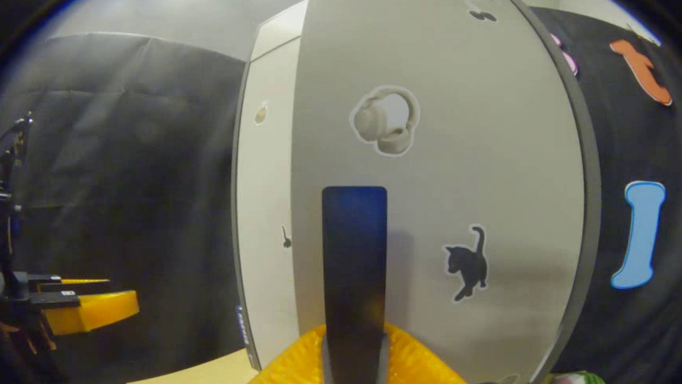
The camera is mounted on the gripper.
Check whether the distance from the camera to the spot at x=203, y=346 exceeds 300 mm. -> Yes.
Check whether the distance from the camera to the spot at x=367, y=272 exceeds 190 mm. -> No.
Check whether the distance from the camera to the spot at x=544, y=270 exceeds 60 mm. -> Yes.
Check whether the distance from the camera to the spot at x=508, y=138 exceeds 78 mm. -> Yes.
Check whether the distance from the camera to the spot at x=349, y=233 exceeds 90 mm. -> Yes.
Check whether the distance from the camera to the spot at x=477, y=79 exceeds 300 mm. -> No.
